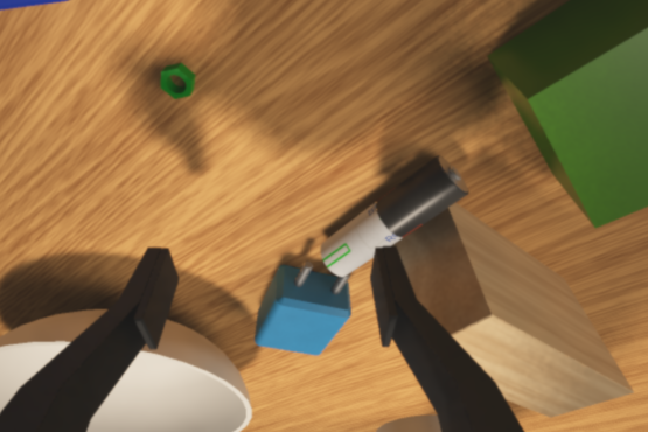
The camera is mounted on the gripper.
Prompt: What forward distance along the gripper's axis separates the fingertips from the block @ 634,75? Roughly is fine.
Response: approximately 5 millimetres

Prompt: If the jaws kept going straight ahead, would they pass within 30 millimetres of the battery?
Response: no

Prompt: What is the separation between the fingertips and the block @ 510,314? Roughly is fine.
Response: approximately 80 millimetres

